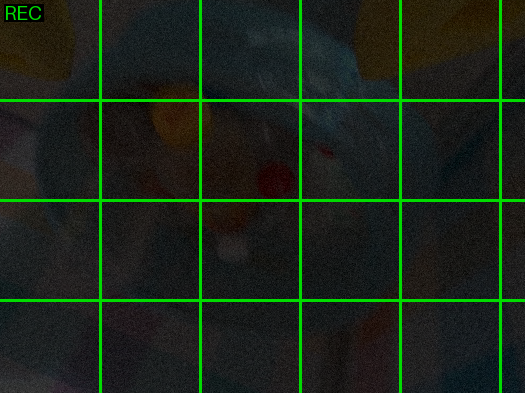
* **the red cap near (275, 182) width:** 0.029 m
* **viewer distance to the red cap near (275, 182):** 0.325 m
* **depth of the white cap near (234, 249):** 0.408 m
